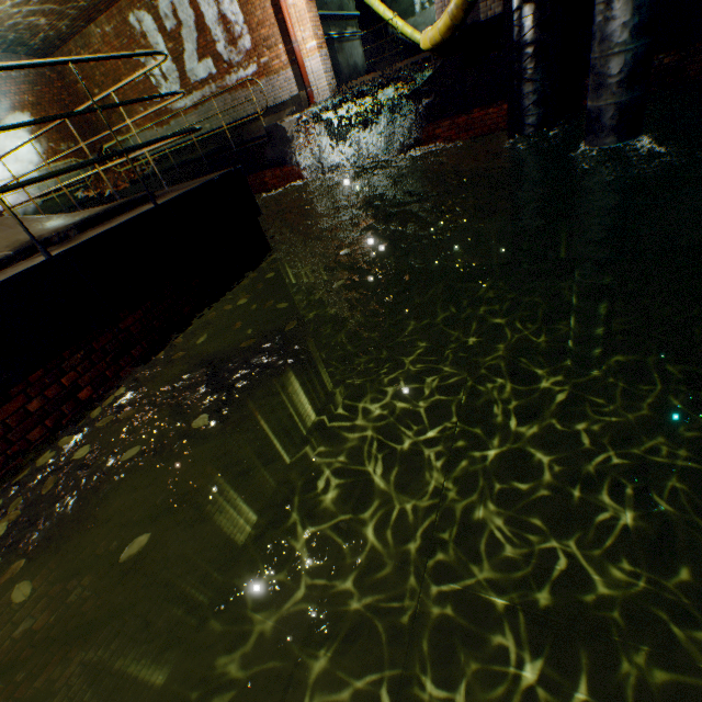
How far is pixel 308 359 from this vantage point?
650 centimetres

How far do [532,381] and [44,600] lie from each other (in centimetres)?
777

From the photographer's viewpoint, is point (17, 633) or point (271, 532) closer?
point (17, 633)

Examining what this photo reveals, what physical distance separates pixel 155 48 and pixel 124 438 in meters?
13.5

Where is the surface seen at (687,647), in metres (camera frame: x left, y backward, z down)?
(-3.54, -3.70, 3.13)

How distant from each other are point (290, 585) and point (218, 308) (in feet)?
13.0

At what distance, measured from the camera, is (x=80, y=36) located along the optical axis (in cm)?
1180

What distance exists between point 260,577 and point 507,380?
5.79 m

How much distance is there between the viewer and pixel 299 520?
5508mm

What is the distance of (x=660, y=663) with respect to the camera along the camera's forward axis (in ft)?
12.0

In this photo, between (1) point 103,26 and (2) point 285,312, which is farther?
(1) point 103,26

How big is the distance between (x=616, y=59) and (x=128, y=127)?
1572cm

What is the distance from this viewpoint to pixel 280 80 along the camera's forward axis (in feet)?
34.0

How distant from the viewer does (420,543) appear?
5.18 metres

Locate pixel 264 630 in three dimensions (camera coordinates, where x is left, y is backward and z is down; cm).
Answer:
(112, -455, 362)

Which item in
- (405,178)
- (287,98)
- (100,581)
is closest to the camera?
(100,581)

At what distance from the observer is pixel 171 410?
4.09 m

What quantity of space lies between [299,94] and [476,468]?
10.6m

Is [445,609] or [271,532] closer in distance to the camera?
[445,609]

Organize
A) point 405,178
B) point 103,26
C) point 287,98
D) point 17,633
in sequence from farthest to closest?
point 103,26
point 287,98
point 405,178
point 17,633

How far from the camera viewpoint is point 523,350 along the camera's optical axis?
25.5 ft

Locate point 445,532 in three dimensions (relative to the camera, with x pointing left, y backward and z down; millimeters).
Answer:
(-1432, -5297, 2739)

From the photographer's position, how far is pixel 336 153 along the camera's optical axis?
910cm
